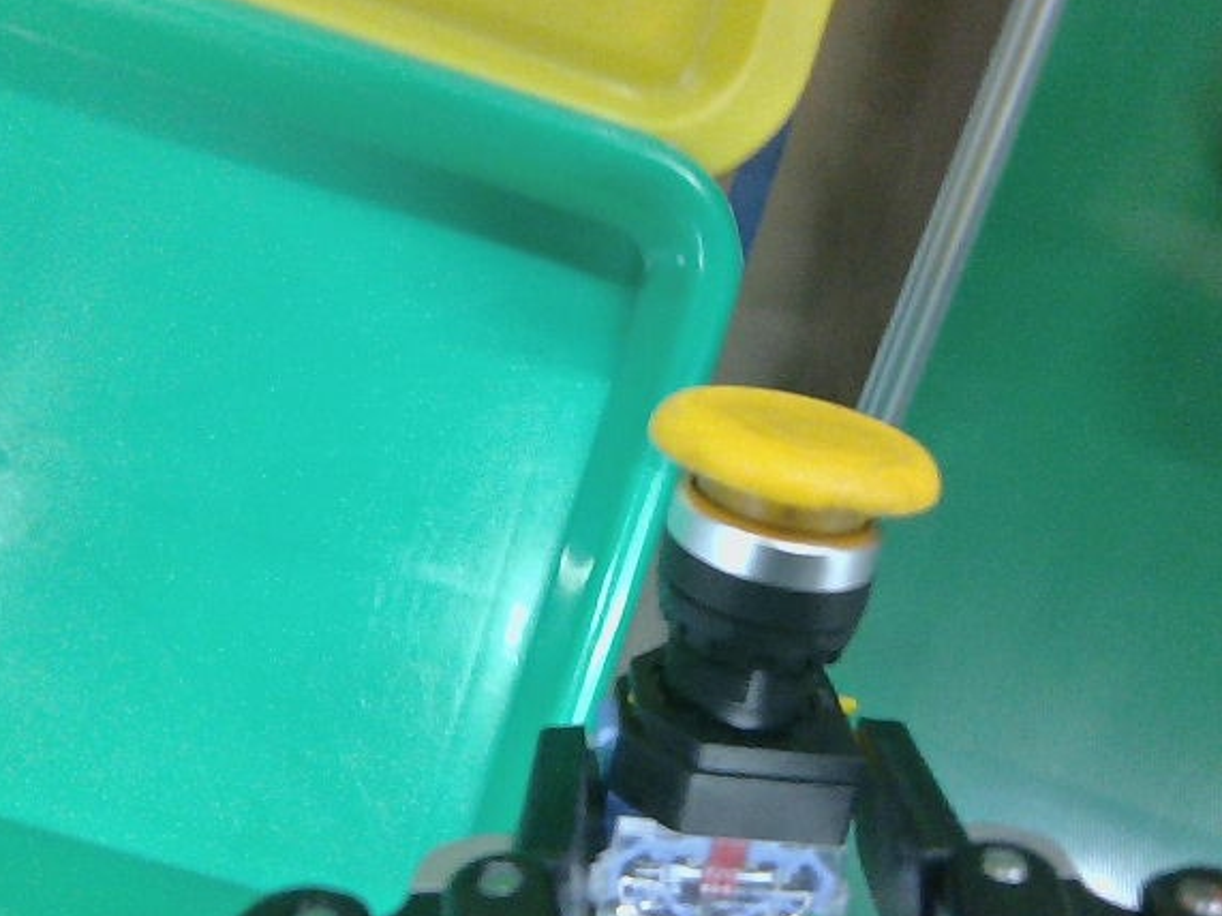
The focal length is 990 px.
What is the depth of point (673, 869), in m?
0.126
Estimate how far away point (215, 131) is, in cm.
24.4
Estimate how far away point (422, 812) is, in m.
0.279
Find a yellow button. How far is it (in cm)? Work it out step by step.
Position in the image: (797, 452)
Opposite edges: (654, 438), (939, 471)
Size in the image = sqrt((939 - 654)^2 + (471 - 438)^2) = 287 px
Physical size: about 4.0 cm
Distance from the camera = focal length * physical size / size in the image = 990 * 4.0 / 287 = 13.8 cm
